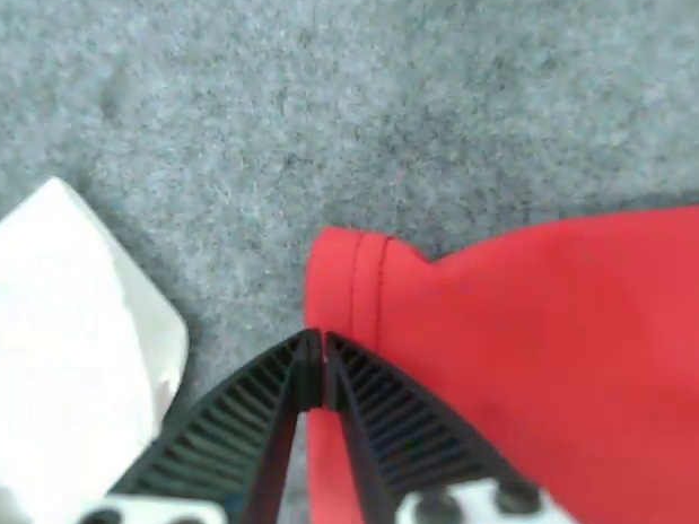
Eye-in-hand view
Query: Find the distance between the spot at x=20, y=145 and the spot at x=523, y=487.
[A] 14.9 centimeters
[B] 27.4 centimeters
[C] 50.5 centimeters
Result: A
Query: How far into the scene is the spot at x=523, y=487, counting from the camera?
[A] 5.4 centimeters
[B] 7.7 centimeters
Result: B
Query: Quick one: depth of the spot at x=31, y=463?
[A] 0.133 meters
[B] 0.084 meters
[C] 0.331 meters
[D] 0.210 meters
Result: A
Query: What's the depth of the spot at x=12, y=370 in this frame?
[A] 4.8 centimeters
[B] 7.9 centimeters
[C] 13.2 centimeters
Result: C
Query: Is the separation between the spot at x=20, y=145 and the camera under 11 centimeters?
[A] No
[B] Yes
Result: A
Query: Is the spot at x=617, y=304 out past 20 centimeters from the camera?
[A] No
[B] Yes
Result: A
